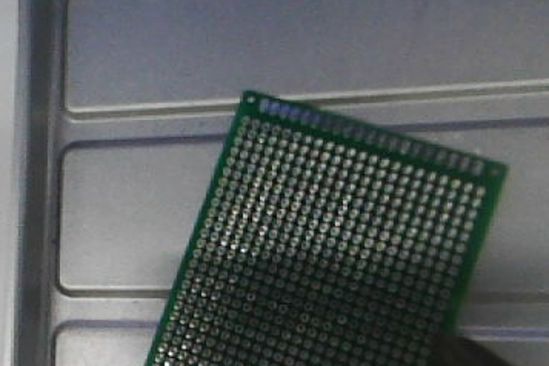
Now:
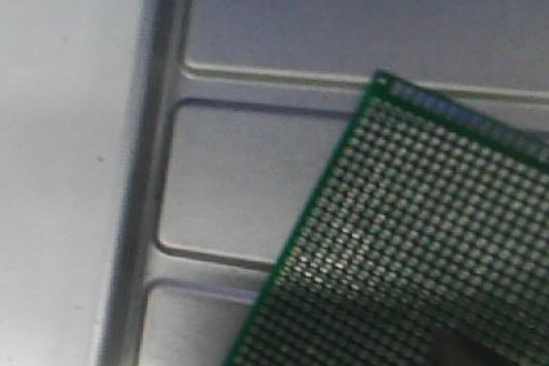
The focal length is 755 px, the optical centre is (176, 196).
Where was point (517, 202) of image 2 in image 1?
[386, 195]
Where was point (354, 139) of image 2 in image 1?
[231, 158]
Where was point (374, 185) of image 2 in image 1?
[254, 199]
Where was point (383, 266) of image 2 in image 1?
[272, 275]
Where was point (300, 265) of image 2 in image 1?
[195, 286]
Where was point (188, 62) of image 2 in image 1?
[70, 108]
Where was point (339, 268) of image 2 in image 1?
[231, 283]
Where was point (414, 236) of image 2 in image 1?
[296, 242]
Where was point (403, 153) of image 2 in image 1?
[277, 165]
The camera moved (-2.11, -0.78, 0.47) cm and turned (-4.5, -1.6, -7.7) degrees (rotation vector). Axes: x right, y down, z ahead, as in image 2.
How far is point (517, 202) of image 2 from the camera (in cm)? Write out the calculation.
Same point in image 1: (386, 195)
Lens distortion: small
Without the rotation = (386, 195) rotated by (4.5, 1.6, 7.7) degrees = (411, 165)
Shift in x = 411 − 517 = -106 px
Pixels from centre = 411 − 176 = 235 px
Depth = (focal length × move right − pixels from centre × move ahead) ÷ shift = (755 × (-2.11) − 235 × 0.47) ÷ (-106) = (-1593.05 − 110.45) ÷ (-106) = -1703.5 ÷ (-106) = 16.1 cm
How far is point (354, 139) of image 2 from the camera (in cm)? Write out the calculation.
Same point in image 1: (231, 158)
Lens distortion: small
Without the rotation = (231, 158) rotated by (4.5, 1.6, 7.7) degrees = (261, 107)
Shift in x = 261 − 354 = -93 px
Pixels from centre = 261 − 176 = 85 px
Depth = (focal length × move right − pixels from centre × move ahead) ÷ shift = (755 × (-2.11) − 85 × 0.47) ÷ (-93) = (-1593.05 − 39.95) ÷ (-93) = -1633 ÷ (-93) = 17.6 cm
